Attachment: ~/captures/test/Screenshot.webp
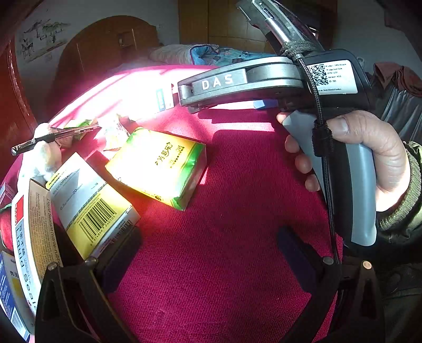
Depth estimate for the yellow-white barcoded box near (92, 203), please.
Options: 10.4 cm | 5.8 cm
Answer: 10.4 cm
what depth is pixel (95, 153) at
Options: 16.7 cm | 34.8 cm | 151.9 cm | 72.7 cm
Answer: 16.7 cm
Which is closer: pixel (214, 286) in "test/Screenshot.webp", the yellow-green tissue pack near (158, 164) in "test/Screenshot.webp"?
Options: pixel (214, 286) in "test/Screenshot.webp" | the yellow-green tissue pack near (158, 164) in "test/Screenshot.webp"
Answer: pixel (214, 286) in "test/Screenshot.webp"
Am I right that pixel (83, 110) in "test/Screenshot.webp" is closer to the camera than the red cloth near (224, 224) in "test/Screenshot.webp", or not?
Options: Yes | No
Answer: No
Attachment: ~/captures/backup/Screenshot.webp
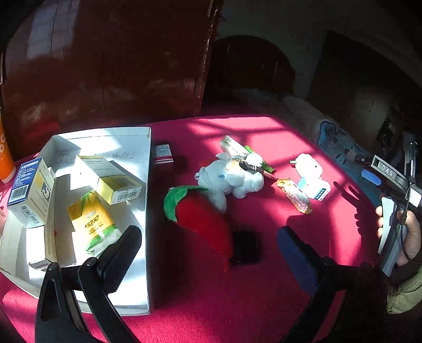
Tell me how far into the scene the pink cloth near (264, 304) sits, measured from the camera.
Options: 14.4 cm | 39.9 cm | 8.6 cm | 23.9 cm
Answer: 14.4 cm
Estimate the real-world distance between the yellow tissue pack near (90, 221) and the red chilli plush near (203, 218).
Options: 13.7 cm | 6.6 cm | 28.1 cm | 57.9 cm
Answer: 13.7 cm
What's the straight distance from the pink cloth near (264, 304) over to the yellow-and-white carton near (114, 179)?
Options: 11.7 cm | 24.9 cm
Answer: 24.9 cm
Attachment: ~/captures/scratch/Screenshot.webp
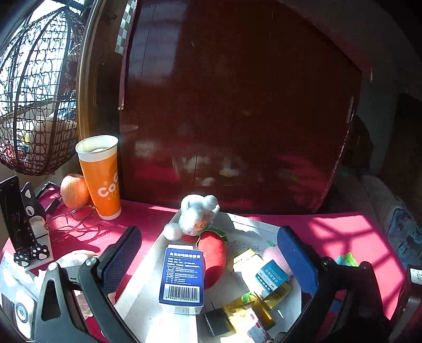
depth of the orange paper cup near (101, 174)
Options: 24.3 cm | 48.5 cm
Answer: 24.3 cm
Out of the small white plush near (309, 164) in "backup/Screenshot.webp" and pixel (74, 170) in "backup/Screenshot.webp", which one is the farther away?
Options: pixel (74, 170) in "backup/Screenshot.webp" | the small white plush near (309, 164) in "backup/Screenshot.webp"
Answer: the small white plush near (309, 164) in "backup/Screenshot.webp"
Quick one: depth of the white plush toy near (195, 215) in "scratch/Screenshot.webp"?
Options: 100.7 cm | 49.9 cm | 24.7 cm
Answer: 24.7 cm
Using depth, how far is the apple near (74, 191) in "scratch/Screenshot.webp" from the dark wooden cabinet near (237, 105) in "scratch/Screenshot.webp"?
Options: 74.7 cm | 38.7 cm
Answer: 38.7 cm
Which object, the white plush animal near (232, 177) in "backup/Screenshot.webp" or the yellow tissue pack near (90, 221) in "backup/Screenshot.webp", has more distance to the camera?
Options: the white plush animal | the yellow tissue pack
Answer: the white plush animal
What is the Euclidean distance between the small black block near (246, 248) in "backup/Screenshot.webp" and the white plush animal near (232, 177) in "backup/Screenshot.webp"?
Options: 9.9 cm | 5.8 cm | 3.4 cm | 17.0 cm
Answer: 9.9 cm
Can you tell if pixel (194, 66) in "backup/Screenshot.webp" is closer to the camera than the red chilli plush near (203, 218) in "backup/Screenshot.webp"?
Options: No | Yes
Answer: No
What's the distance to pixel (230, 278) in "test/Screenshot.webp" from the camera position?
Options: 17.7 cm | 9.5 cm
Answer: 9.5 cm
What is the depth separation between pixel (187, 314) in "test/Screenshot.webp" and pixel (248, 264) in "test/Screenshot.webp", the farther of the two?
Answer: 2.2 cm
